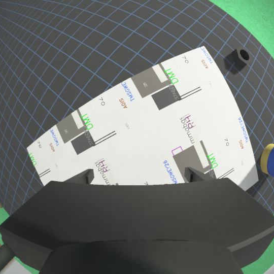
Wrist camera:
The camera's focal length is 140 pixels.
the sheet of paper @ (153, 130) depth (from camera): 16 cm
range to the nut from gripper tips: 21 cm
lateral correction for the sheet of paper: right
the sheet of paper offset above or below gripper aim (wrist camera): up: 4 cm
